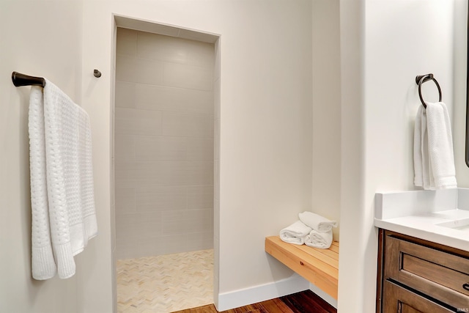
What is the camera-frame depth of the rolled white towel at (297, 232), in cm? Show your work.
Opposite edges: (280, 230), (304, 243)
Physical size across the line of sight ≈ 20.9 cm
Size in pixels = √((304 - 280)² + (243 - 230)²) = 27 px
Focal length ≈ 240 px
Distance from the camera = focal length · physical size / size in pixels = 240 · 20.9 / 27 = 185.8 cm
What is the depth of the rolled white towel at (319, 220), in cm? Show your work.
Opposite edges: (298, 214), (332, 228)
Physical size across the line of sight ≈ 27.9 cm
Size in pixels = √((332 - 298)² + (228 - 214)²) = 37 px
Distance from the camera = focal length · physical size / size in pixels = 240 · 27.9 / 37 = 181.0 cm
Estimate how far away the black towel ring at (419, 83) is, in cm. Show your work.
Opposite edges: (418, 75), (425, 108)
Physical size across the line of sight ≈ 16.4 cm
Size in pixels = √((425 - 418)² + (108 - 75)²) = 34 px
Distance from the camera = focal length · physical size / size in pixels = 240 · 16.4 / 34 = 115.8 cm
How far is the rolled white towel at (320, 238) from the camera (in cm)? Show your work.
Opposite edges: (304, 239), (332, 241)
Physical size across the line of sight ≈ 20.7 cm
Size in pixels = √((332 - 304)² + (241 - 239)²) = 28 px
Distance from the camera = focal length · physical size / size in pixels = 240 · 20.7 / 28 = 177.4 cm
